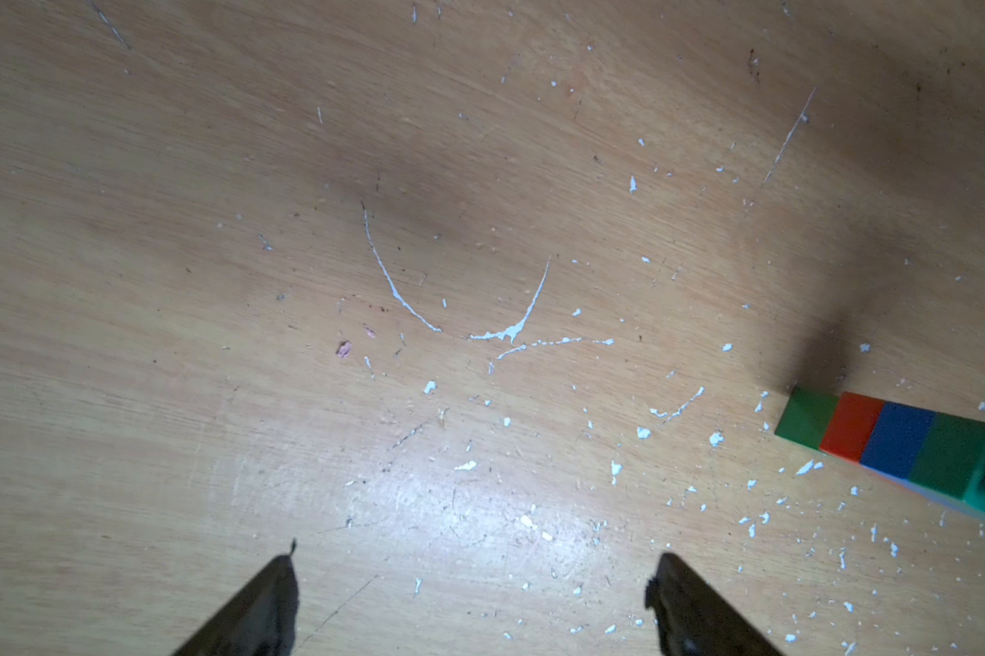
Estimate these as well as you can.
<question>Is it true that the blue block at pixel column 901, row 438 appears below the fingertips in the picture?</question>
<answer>No.</answer>
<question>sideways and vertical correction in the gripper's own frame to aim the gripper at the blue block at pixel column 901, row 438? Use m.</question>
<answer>Move the gripper 0.203 m to the right and 0.033 m down.</answer>
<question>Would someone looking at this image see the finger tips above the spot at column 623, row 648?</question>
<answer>Yes.</answer>
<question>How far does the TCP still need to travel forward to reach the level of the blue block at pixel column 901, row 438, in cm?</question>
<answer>About 8.5 cm along the axis.</answer>
